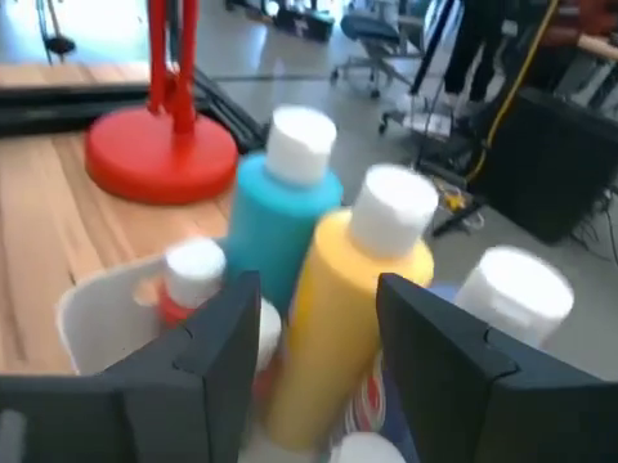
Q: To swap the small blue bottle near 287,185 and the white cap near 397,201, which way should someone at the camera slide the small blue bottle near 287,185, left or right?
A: right
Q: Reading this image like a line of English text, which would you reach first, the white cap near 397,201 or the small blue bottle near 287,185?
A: the small blue bottle
